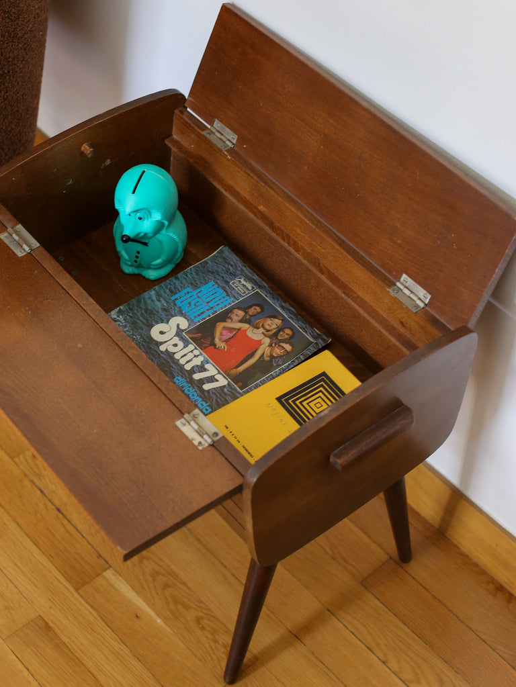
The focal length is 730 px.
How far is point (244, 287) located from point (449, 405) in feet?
1.19

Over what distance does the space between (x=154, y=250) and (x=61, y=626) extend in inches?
25.0

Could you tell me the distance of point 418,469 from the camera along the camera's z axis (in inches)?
53.6

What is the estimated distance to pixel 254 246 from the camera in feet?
3.75

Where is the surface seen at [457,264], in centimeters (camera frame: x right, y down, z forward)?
(25, -10, 91)

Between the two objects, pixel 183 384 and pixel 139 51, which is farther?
pixel 139 51

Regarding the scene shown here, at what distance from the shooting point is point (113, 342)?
91cm

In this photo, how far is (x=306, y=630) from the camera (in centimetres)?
124

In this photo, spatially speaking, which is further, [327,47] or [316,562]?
[316,562]

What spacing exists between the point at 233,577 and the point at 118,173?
713 mm

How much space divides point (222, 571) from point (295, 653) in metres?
0.18

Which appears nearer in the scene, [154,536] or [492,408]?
[154,536]

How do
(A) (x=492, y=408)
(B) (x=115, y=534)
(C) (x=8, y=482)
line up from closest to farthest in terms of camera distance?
(B) (x=115, y=534) < (A) (x=492, y=408) < (C) (x=8, y=482)

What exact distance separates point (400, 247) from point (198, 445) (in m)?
0.37

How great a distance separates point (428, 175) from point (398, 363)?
0.27 metres

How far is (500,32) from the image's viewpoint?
802 mm

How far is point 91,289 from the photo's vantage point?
113cm

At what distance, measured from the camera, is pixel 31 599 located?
1.22 meters

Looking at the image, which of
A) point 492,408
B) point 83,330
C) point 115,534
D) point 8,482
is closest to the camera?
point 115,534

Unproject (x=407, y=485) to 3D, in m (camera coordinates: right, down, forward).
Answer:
(0.28, 0.27, 1.39)

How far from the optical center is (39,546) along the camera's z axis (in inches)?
50.4

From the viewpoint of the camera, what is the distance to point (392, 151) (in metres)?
0.94

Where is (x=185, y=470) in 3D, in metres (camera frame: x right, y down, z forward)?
(-0.08, 0.14, 0.81)
